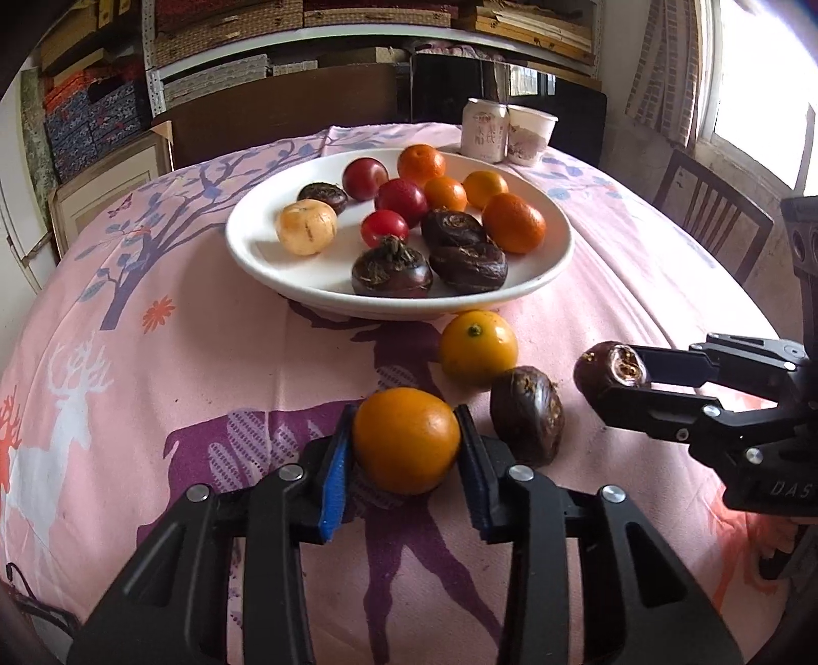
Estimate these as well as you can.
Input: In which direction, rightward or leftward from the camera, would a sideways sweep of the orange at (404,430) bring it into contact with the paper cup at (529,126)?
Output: rightward
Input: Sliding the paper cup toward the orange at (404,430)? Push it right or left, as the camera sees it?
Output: left
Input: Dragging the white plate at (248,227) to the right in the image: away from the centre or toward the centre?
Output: toward the centre
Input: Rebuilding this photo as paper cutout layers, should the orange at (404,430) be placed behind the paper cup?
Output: no
